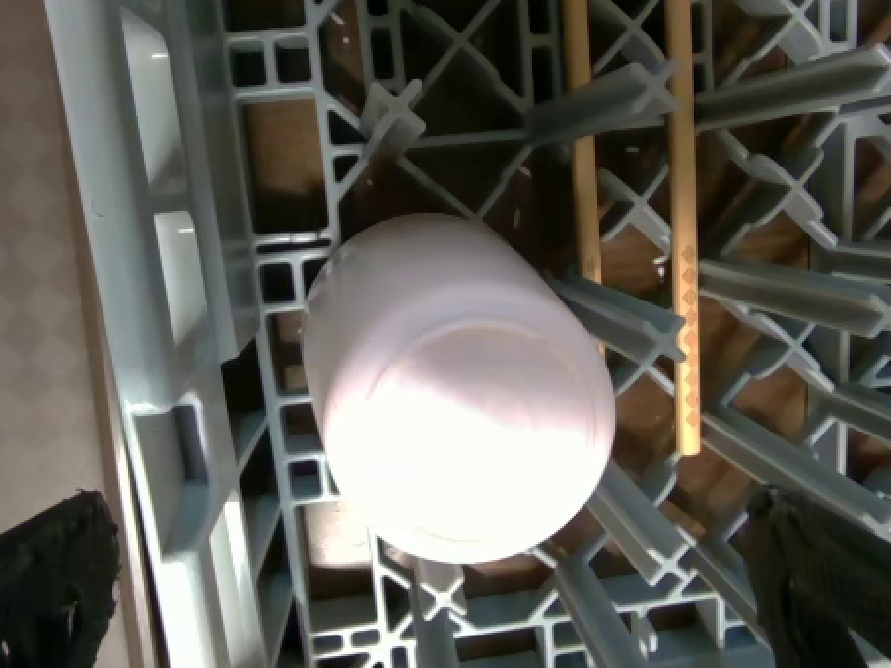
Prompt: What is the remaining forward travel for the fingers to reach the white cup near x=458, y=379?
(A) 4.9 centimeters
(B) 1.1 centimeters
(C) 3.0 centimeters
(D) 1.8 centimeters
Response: C

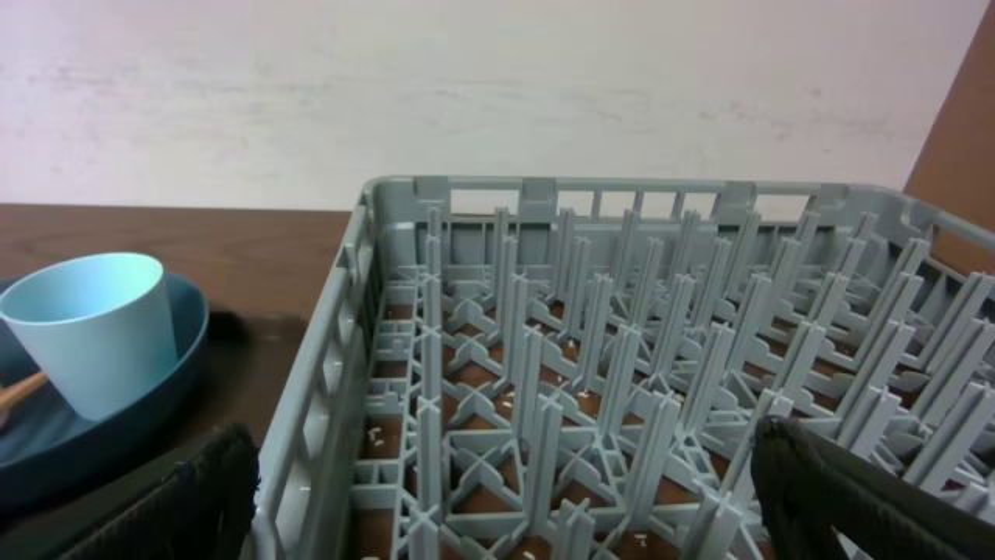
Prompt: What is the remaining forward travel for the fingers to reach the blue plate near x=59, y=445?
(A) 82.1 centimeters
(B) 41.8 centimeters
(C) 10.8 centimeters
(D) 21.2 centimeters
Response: C

